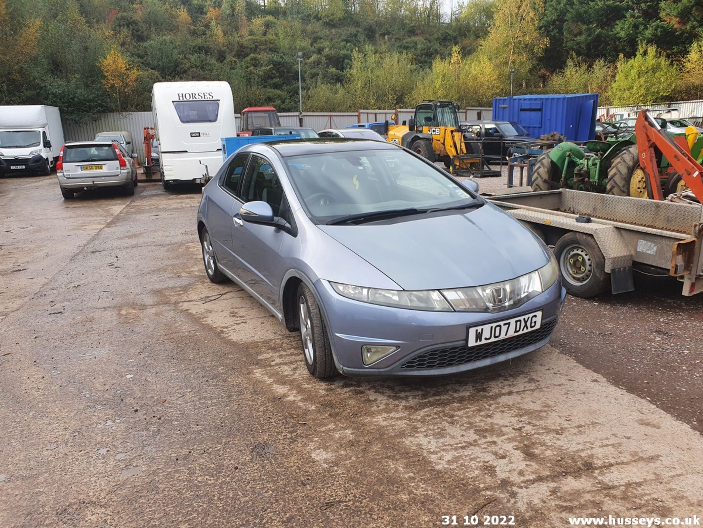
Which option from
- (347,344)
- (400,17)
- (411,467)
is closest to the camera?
(411,467)

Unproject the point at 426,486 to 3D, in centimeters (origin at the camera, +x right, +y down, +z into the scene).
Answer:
(37, 109, 271)

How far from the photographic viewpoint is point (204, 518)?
2.55 meters

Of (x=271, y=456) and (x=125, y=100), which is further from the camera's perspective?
(x=125, y=100)

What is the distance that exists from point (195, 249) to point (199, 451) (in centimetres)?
570

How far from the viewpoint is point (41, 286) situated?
21.8 ft

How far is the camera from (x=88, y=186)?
14.5 m

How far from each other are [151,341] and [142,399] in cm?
112

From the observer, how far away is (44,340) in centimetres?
486

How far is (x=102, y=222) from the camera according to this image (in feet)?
37.3

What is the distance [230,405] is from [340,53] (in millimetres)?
53553

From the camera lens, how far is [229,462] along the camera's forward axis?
2.97 m

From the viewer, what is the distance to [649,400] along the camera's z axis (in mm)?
3469

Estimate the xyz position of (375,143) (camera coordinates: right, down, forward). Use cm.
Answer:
(22, -110, 507)

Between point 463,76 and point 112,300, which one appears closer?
point 112,300

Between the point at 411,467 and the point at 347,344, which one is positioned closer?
the point at 411,467

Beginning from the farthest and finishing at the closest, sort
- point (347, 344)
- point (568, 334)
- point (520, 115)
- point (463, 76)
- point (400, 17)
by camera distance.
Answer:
point (400, 17) → point (463, 76) → point (520, 115) → point (568, 334) → point (347, 344)

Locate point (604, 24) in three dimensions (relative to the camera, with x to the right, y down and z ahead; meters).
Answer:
(21.58, -20.43, 47.19)

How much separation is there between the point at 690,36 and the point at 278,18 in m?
45.6

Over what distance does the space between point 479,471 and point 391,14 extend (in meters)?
80.4

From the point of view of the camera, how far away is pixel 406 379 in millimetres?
3854

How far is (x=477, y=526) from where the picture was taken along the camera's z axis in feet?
7.97

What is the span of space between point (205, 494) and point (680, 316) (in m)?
4.38
